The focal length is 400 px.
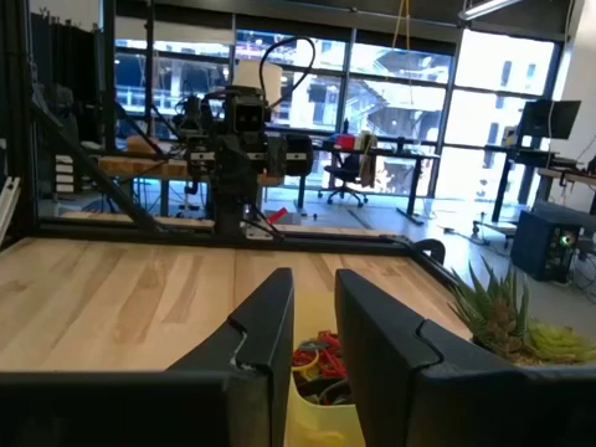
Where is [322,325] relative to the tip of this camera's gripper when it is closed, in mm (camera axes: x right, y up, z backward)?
(20, -98, -350)

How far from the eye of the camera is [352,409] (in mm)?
278

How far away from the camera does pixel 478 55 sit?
4.657 metres

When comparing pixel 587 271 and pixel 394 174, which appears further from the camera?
pixel 394 174

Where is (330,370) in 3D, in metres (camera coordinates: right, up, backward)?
(0.029, -0.131, -0.362)

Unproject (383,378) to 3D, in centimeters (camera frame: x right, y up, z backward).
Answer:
(1.6, -2.9, -7.5)

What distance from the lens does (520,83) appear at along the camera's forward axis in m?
4.755

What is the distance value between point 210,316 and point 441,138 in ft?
15.748

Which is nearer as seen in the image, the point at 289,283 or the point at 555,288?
the point at 289,283

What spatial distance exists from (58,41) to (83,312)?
12.466ft

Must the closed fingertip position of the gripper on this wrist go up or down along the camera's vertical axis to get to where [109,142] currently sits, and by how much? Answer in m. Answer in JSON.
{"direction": "up", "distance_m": 0.470}

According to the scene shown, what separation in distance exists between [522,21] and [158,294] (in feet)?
17.586

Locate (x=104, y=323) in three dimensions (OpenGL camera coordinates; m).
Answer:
(-0.226, -0.117, -0.464)

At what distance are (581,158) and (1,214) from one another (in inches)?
175.84

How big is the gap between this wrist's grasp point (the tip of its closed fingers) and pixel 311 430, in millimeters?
213

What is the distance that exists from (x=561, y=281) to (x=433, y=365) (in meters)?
3.910

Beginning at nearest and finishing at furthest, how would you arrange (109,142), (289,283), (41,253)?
(289,283) < (41,253) < (109,142)

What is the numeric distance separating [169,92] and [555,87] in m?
4.333

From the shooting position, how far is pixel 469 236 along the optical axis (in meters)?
4.296

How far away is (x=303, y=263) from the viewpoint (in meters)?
0.727

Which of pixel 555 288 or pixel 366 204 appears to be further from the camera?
pixel 366 204

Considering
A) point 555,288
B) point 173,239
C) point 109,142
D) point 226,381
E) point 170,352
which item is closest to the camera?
point 226,381

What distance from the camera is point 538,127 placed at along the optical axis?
3.597 metres

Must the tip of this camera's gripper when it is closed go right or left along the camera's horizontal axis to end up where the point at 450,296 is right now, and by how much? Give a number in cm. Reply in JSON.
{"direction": "right", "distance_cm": 23.4}

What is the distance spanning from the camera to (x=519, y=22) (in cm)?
454.5

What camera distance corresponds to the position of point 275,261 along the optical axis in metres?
0.719

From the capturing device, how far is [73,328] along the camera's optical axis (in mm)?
445
